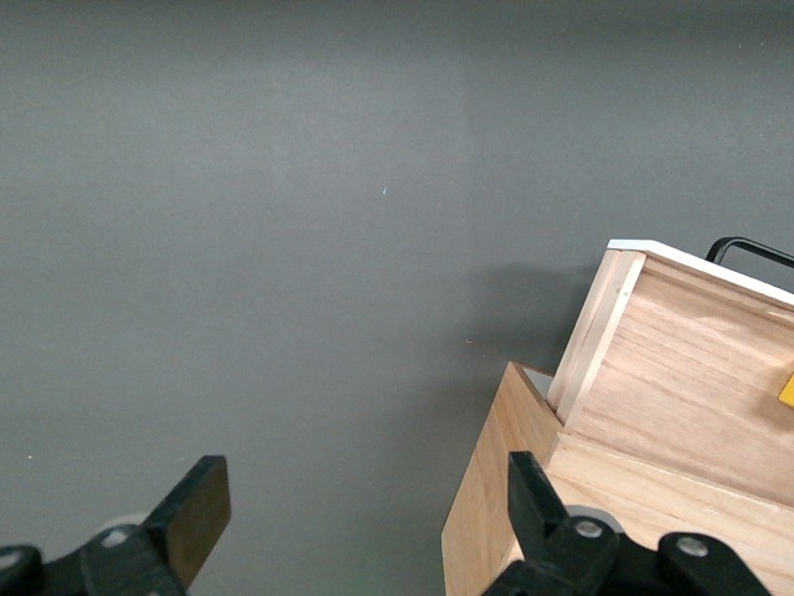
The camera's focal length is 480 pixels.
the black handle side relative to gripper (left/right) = right
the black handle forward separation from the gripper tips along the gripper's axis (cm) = 25.5
